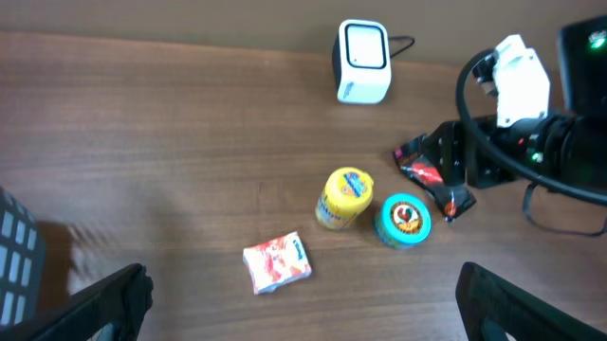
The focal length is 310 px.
Query: The container at pixel <346, 195>: how wide in mm? No need to be exact. Number only.
Result: 52
Query: So how far away from us is the container at pixel <346, 195> in this picture in mm? No need to be exact. Number only.
Result: 358
